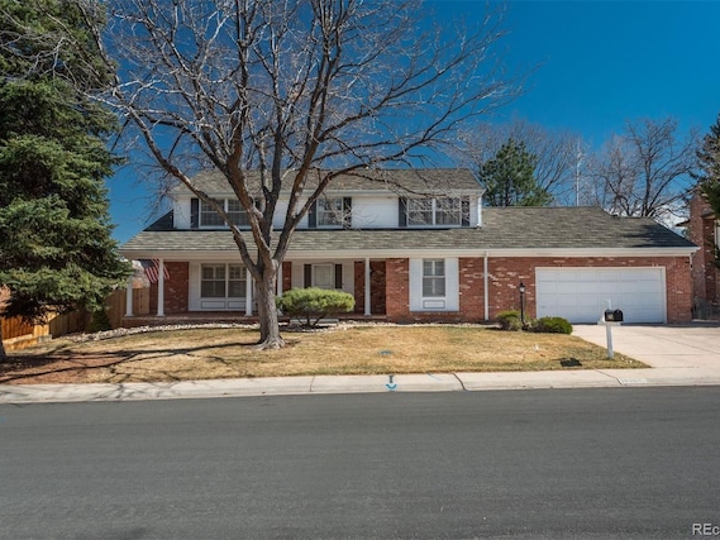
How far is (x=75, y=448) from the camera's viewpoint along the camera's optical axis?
569 cm

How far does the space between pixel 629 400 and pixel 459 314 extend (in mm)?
10883

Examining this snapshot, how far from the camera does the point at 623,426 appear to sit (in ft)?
19.7

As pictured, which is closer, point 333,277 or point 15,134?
point 15,134

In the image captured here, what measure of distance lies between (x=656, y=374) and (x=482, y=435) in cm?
550

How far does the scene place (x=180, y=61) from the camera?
35.5 ft

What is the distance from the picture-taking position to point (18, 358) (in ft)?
38.7

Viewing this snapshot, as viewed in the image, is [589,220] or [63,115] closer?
[63,115]

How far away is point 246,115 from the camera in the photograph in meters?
11.0

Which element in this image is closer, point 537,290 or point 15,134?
point 15,134

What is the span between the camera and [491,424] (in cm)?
628

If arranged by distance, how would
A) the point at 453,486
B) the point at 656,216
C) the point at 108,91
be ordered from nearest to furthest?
the point at 453,486 → the point at 108,91 → the point at 656,216

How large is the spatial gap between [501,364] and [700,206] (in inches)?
970

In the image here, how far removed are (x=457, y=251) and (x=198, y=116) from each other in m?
10.5

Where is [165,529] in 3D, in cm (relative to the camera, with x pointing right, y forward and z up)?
(-143, 360, -191)

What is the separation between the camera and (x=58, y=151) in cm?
1014

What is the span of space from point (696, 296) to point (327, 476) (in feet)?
95.3

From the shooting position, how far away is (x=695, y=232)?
28.3m

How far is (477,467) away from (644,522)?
1529 millimetres

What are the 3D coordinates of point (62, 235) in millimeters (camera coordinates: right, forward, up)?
(-6355, 10534, 731)

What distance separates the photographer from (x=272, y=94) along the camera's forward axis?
1143cm

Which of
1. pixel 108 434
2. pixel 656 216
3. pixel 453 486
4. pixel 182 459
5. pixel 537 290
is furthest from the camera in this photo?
pixel 656 216

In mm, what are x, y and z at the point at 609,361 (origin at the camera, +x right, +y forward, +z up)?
(5441, 10512, -1988)
